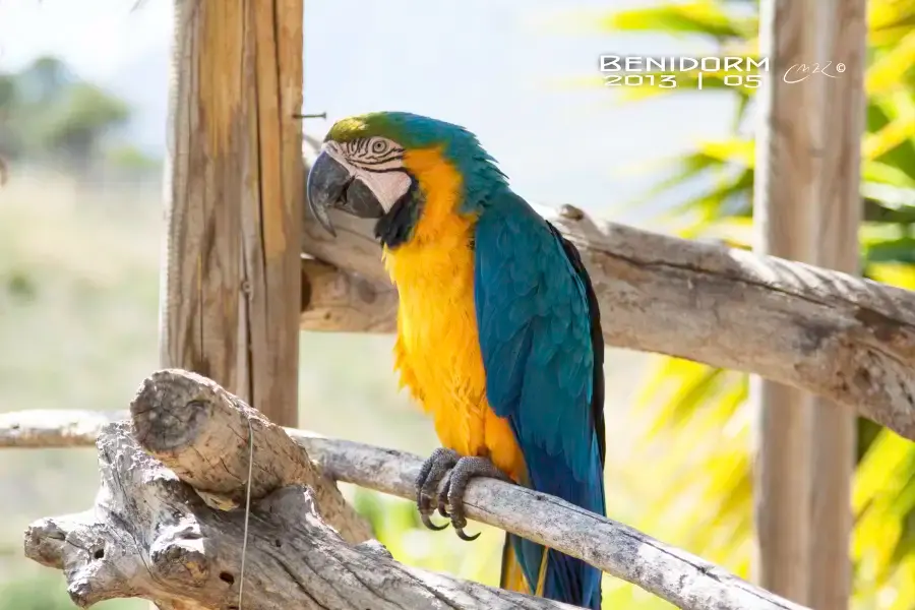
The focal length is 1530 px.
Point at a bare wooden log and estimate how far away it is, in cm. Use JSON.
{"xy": [224, 446], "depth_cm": 119.4}
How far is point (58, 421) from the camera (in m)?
1.614
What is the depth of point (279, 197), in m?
1.551
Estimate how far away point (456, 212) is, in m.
1.402
